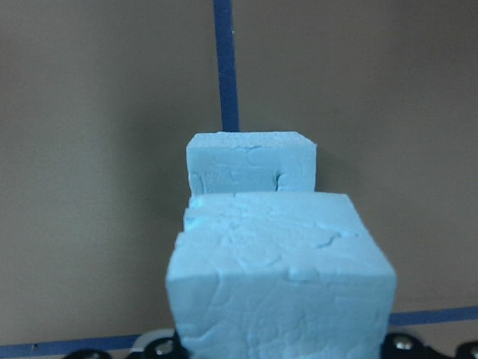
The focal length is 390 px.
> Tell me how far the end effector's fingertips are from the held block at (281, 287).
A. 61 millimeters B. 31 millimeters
A.
